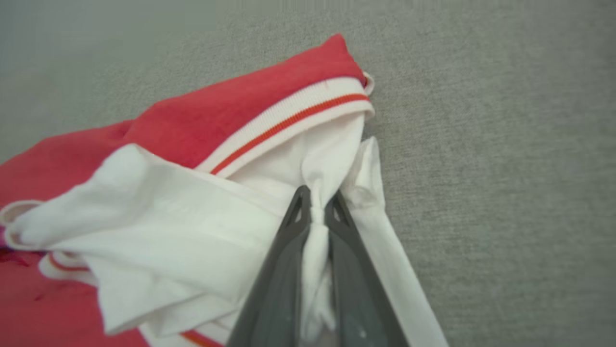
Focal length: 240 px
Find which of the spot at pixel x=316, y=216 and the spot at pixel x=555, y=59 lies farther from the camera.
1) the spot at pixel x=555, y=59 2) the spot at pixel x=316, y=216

1

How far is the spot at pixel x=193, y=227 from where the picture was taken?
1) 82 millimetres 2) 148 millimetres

1

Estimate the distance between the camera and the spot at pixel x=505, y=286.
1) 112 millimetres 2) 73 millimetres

2

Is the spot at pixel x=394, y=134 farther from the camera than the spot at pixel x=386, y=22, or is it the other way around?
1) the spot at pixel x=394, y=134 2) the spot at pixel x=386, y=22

2

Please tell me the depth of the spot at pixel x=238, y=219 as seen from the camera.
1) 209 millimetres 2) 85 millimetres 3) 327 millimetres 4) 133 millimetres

2

